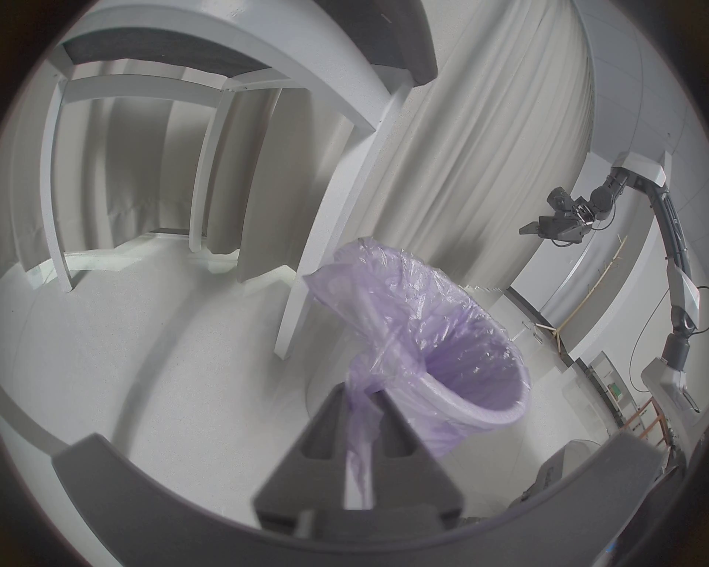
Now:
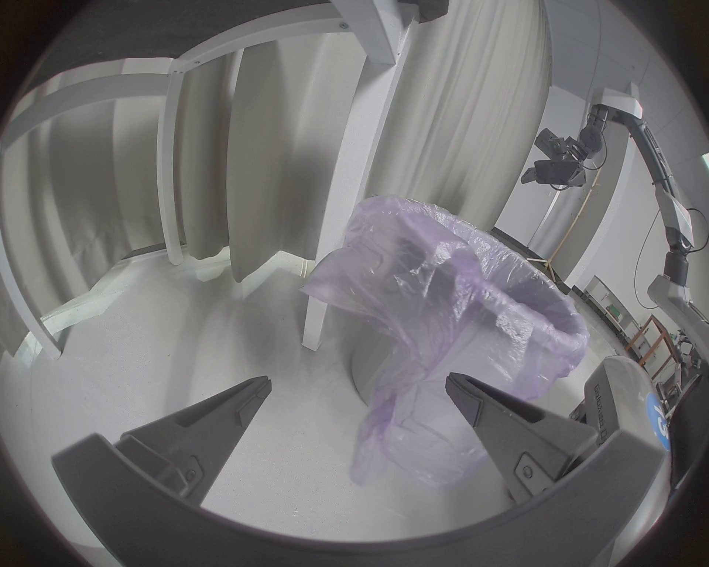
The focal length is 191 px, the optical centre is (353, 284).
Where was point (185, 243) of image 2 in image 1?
[205, 236]
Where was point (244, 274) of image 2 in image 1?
[247, 277]
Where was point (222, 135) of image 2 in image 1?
[256, 154]
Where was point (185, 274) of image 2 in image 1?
[198, 263]
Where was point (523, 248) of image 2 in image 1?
[535, 312]
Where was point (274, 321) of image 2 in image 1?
[258, 324]
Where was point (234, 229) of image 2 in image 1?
[247, 235]
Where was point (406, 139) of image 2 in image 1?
[419, 188]
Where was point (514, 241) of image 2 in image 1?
[527, 304]
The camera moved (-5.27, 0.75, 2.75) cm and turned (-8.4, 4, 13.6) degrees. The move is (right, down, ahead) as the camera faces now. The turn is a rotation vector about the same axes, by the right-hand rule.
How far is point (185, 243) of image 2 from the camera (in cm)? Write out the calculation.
In image 1: (205, 236)
Lens distortion: too large to triangulate
Depth ≈ 33.8 cm
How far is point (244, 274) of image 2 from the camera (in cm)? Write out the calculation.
In image 1: (247, 277)
Lens distortion: too large to triangulate
Depth ≈ 33.6 cm
